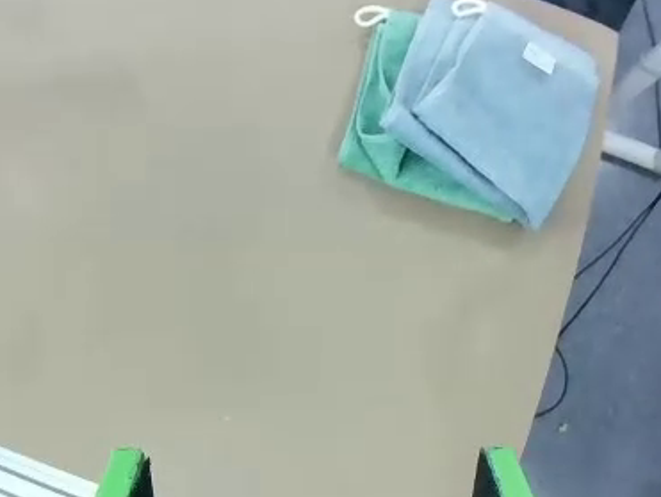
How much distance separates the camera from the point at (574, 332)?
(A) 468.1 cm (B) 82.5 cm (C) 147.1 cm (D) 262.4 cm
C
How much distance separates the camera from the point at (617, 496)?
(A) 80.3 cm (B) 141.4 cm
B
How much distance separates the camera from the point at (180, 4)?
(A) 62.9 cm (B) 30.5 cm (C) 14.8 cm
A
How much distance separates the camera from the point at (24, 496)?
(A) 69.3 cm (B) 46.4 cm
A
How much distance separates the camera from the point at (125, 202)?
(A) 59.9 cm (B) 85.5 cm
A
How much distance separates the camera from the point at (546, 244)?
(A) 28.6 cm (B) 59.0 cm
B
